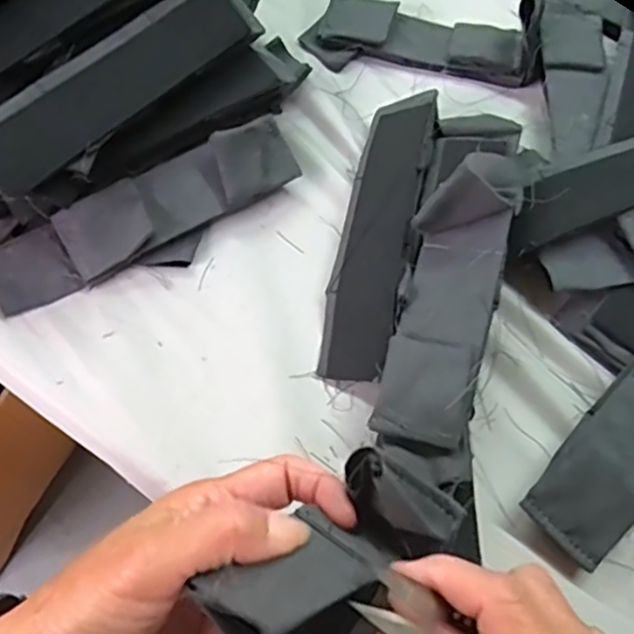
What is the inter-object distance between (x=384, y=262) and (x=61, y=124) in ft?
0.644

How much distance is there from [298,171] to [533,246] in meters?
0.155

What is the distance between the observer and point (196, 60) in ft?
1.355

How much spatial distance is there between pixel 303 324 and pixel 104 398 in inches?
4.75

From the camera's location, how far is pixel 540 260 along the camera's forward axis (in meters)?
0.395

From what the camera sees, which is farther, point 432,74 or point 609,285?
point 432,74

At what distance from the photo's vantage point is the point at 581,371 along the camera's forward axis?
0.382 metres

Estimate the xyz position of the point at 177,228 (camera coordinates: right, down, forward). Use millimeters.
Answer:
(-85, -54, 411)

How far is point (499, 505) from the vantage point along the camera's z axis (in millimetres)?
354

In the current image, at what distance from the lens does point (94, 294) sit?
40.9 cm

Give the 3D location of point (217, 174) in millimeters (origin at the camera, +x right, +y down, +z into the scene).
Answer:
(-63, -89, 422)

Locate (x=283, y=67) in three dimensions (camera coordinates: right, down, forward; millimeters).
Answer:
(-23, -167, 451)

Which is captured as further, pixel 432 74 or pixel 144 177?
pixel 432 74

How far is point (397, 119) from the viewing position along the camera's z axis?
436 mm

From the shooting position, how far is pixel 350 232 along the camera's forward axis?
0.408 metres

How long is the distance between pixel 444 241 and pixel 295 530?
0.201 meters

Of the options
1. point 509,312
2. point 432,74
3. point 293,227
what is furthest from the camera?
point 432,74

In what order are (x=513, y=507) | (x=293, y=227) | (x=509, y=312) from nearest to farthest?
(x=513, y=507) → (x=509, y=312) → (x=293, y=227)

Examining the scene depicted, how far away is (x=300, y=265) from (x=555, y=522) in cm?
20.6

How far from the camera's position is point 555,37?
1.554 feet

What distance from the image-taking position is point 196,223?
0.416 m

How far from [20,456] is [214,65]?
2.093 feet

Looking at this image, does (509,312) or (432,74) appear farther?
(432,74)
